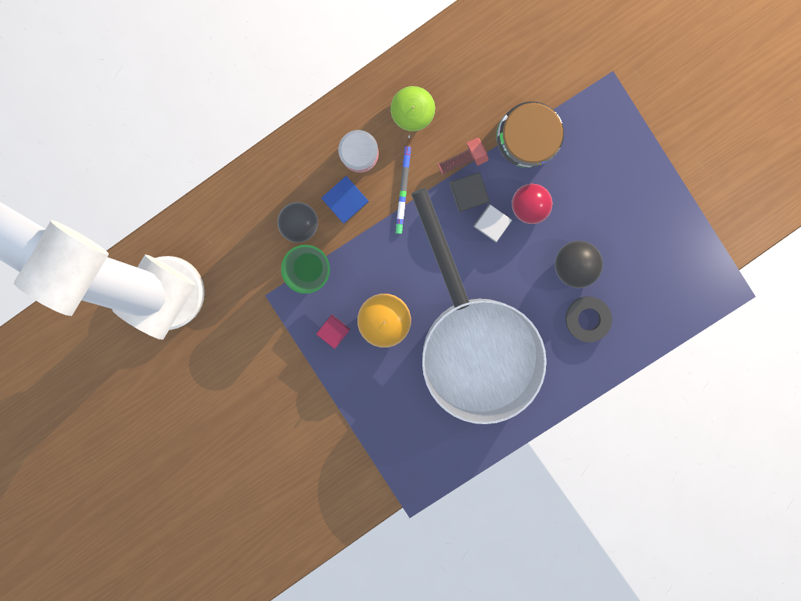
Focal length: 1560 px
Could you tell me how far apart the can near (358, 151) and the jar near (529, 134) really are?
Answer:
0.8 feet
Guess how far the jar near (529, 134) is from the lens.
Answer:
6.9 feet
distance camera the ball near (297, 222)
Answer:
7.1 feet
